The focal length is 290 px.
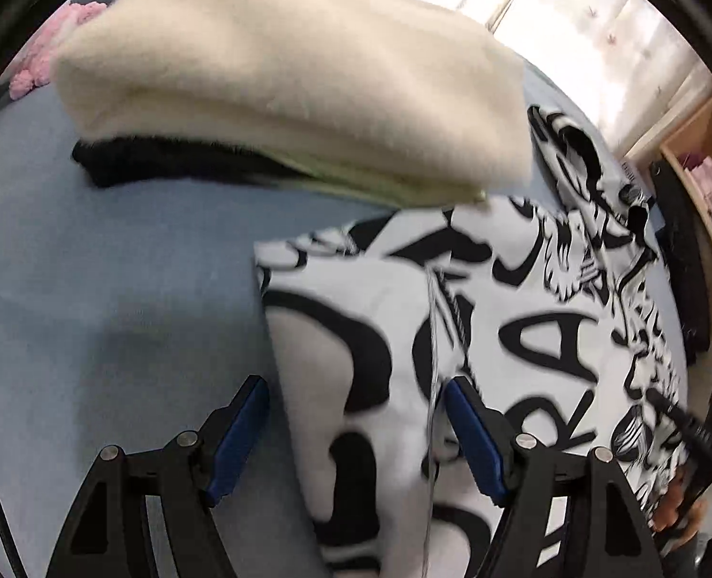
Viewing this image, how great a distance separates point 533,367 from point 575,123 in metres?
0.289

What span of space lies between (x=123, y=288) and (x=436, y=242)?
14.8 cm

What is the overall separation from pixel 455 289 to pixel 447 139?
7.0 centimetres

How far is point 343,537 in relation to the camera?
0.073 m

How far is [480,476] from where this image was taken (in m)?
0.067

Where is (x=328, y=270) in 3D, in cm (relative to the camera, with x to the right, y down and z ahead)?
(-1.1, -0.7, 11.5)

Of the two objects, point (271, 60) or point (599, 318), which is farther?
point (599, 318)

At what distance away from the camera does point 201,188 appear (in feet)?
0.423

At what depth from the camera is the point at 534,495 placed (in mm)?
46

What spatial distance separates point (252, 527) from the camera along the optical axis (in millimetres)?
75

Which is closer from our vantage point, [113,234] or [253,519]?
[253,519]

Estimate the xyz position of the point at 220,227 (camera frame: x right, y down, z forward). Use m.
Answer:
(-0.062, -0.029, 0.123)

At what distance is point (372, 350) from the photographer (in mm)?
100

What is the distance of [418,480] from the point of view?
0.086 m

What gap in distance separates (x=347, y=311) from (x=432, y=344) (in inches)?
1.42

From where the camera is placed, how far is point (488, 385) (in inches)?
4.76

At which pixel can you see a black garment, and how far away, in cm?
(164, 163), 11.9 cm

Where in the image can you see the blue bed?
(92, 278)
